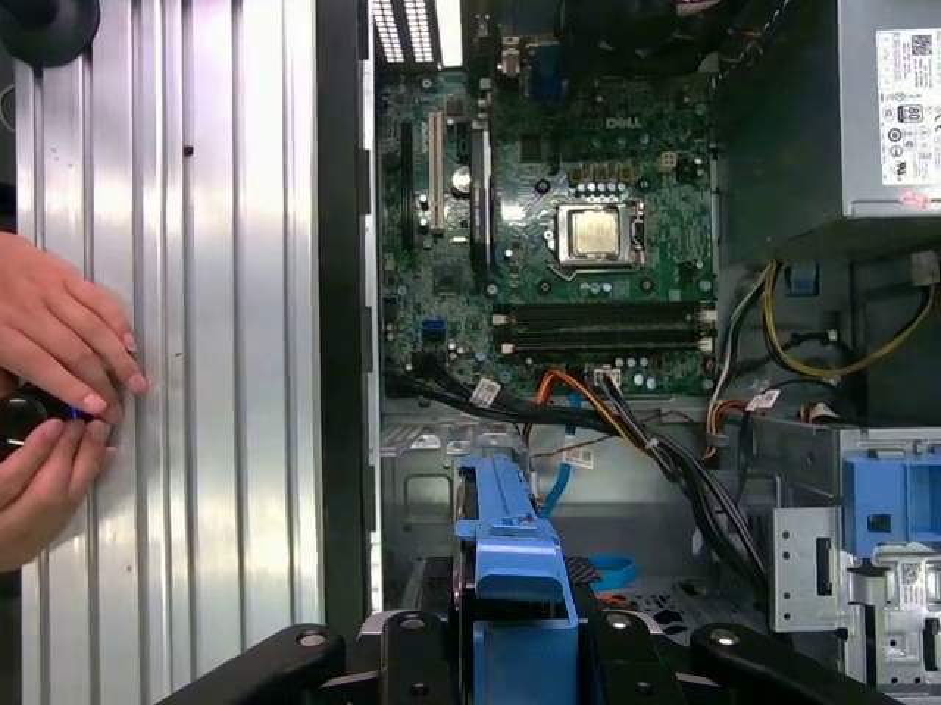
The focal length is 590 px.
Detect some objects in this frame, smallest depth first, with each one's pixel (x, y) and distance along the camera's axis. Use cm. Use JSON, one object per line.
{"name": "blue plastic drive bracket", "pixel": [519, 558], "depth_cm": 12.0}
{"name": "blue plastic drive bracket", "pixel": [885, 500], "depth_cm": 27.4}
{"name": "grey power supply", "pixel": [829, 140], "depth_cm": 29.9}
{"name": "black cable bundle", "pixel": [724, 528], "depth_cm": 34.0}
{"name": "black cable bundle", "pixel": [628, 38], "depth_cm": 34.0}
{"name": "computer processor", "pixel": [587, 235], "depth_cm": 42.9}
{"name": "green motherboard", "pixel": [528, 228], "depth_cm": 43.4}
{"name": "black cable bundle", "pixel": [744, 367], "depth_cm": 43.5}

